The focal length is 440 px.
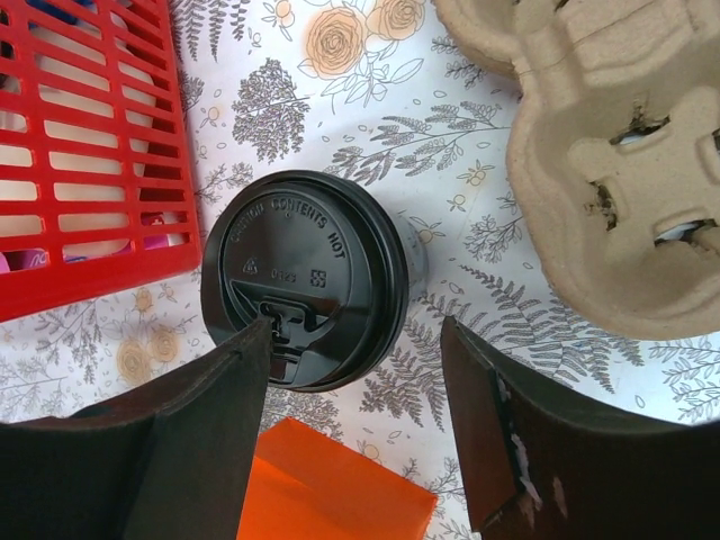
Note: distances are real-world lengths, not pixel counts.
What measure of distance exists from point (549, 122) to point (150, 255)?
0.222 meters

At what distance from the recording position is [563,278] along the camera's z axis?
0.528ft

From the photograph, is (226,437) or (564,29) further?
(564,29)

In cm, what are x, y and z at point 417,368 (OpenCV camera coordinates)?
(3.4, 5.5, 25.9)

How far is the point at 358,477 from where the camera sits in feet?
0.844

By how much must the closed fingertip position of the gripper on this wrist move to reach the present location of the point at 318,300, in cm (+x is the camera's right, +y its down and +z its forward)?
(-1.4, -1.0, 1.5)

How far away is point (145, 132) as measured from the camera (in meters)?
0.263

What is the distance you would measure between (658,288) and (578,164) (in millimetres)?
59

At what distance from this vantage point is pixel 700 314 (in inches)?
5.73

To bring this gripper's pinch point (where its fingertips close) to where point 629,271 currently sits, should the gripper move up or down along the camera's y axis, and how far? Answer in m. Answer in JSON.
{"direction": "up", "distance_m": 0.020}

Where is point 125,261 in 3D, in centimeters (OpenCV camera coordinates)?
(-13.0, -0.7, 24.3)

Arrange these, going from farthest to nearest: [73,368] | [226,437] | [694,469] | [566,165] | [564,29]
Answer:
[73,368], [566,165], [564,29], [226,437], [694,469]

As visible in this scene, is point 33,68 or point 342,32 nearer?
point 33,68

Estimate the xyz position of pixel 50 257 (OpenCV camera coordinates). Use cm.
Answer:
(-14.3, -0.8, 20.1)

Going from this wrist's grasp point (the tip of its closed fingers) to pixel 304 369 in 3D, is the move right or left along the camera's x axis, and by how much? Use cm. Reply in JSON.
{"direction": "left", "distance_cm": 2.0}

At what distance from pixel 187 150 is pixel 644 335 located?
29.4 centimetres

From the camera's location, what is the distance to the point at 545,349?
0.751 ft

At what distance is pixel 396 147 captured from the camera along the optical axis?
0.821 ft

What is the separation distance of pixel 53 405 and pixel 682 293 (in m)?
0.492

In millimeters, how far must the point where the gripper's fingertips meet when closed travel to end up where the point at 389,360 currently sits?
122

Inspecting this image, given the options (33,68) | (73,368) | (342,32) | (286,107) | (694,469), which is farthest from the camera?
(73,368)

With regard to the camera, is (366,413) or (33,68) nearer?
(33,68)

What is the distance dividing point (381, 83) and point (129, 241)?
0.553 ft

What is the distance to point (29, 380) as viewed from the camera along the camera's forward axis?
0.424 meters

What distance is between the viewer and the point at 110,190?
23.8cm

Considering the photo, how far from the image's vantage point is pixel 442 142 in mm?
239

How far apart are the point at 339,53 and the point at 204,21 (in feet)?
0.357
